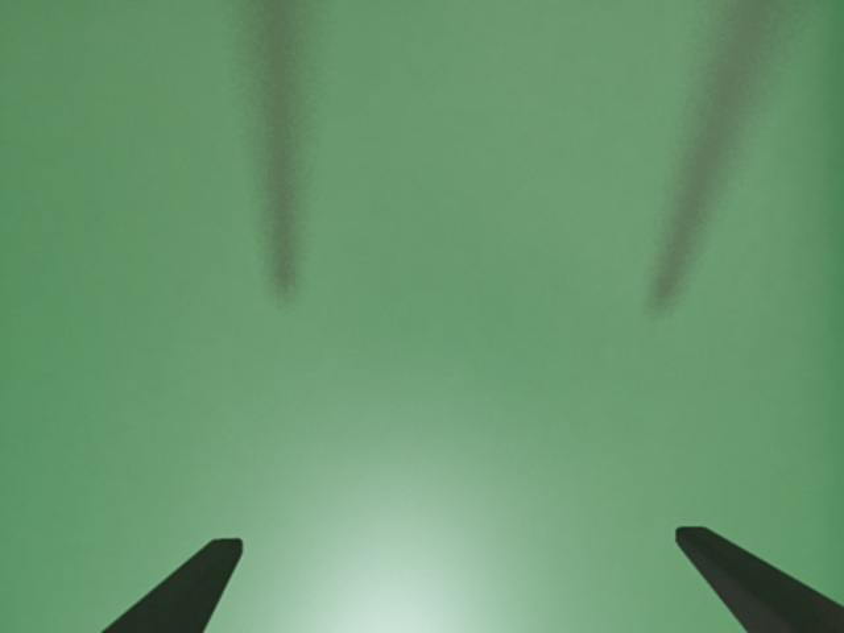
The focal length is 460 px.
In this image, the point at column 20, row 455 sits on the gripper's left.
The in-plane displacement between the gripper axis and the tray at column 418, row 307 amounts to 0.9 cm to the left and 5.0 cm up.
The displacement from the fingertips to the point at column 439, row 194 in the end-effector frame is 0.3 cm to the left, 8.3 cm up and 3.7 cm forward.
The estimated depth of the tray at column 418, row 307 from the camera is 13.8 cm.
